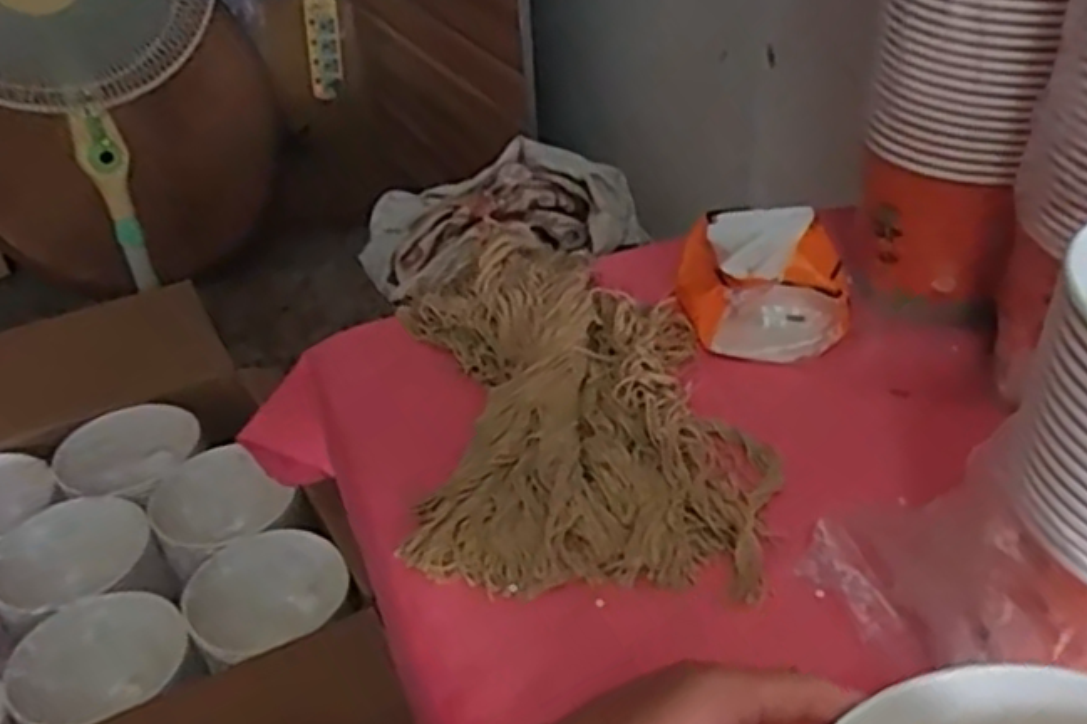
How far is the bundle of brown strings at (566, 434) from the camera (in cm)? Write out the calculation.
Edge pixels: (399, 552), (764, 552)
Actual size ≈ 25.5 cm
Size in the image = 764 - 399 = 365 px
Focal length ≈ 980 px
Depth = focal length × actual size / size in the image = 980 × 25.5 / 365 = 68.5 cm
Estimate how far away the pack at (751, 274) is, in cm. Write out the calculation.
Edge pixels: (675, 284), (847, 284)
Actual size ≈ 13.5 cm
Size in the image = 847 - 675 = 172 px
Depth = focal length × actual size / size in the image = 980 × 13.5 / 172 = 76.9 cm
